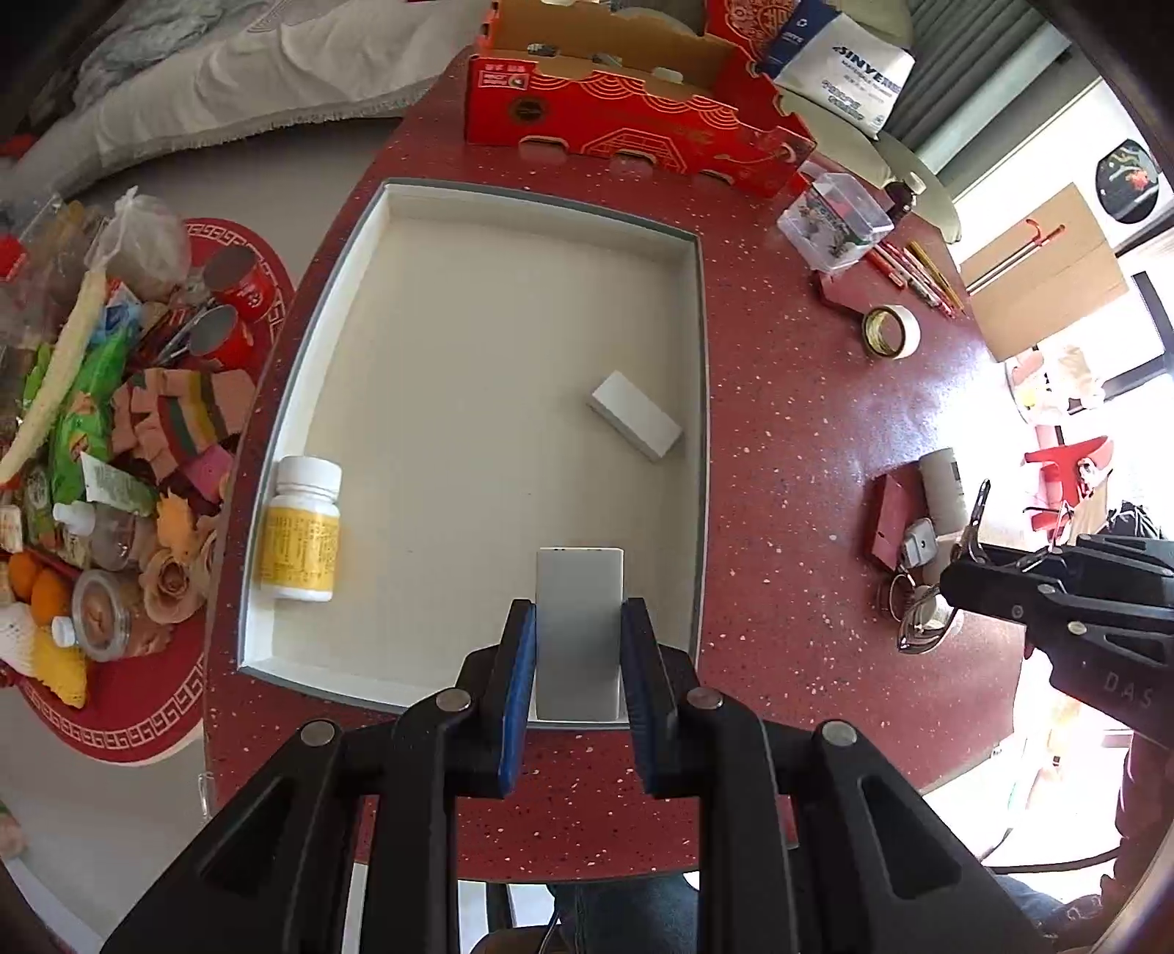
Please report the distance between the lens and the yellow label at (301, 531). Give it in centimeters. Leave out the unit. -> 16.5
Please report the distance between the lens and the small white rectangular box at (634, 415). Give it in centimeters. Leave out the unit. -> 23.6
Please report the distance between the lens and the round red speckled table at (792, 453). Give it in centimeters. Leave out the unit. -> 27.3
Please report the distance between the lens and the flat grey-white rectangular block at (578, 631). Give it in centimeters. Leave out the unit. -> 11.7
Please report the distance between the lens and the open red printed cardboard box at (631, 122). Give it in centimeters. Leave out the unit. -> 25.8
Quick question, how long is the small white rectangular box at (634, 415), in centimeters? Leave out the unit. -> 5.1
